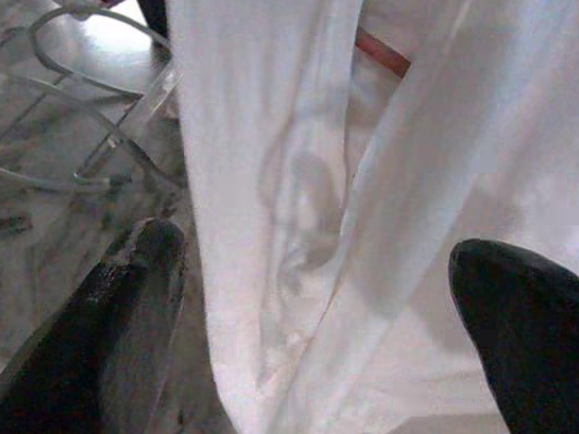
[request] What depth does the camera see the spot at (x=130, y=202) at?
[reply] approximately 101.4 cm
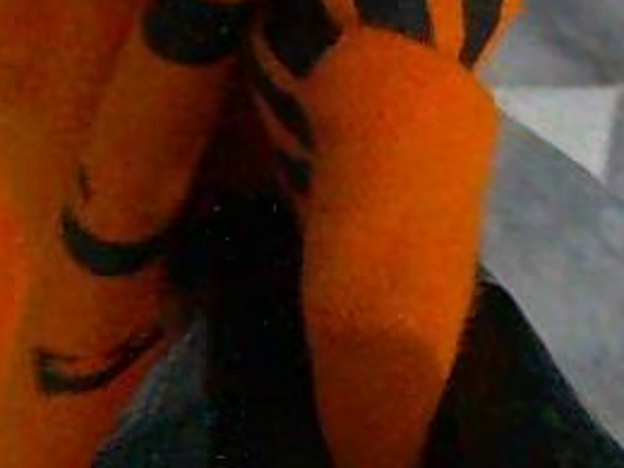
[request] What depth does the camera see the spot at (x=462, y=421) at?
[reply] approximately 6.2 cm
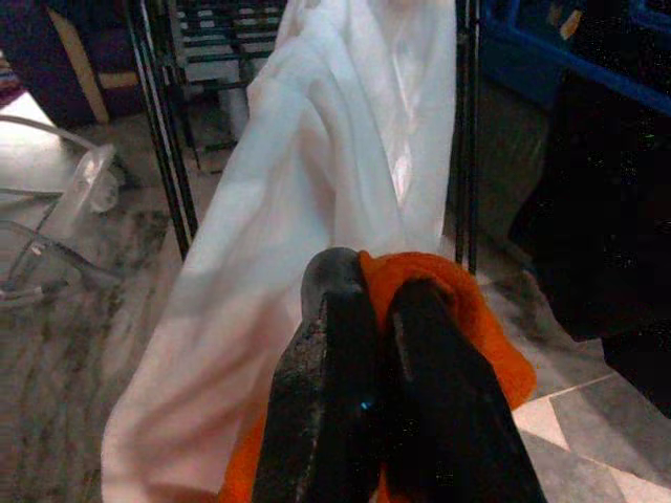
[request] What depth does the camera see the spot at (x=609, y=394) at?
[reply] approximately 80.8 cm
